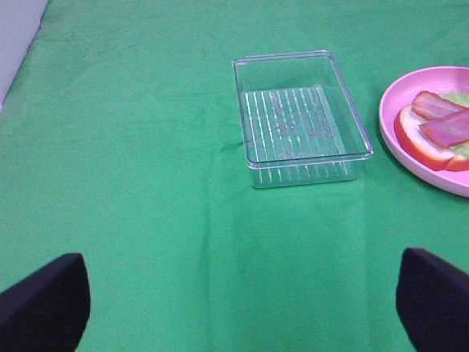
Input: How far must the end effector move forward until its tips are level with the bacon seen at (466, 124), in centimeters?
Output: 34.6 cm
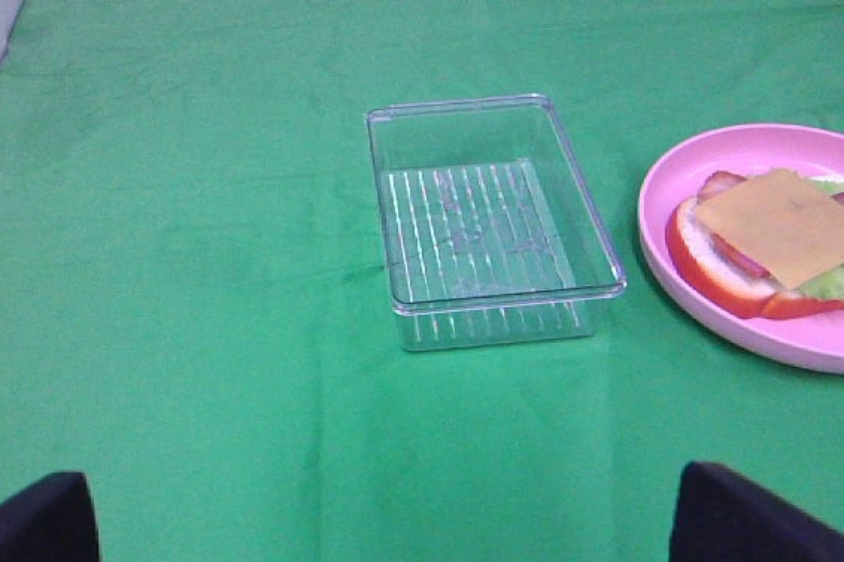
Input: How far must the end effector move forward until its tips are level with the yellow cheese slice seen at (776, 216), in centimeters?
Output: 36.0 cm
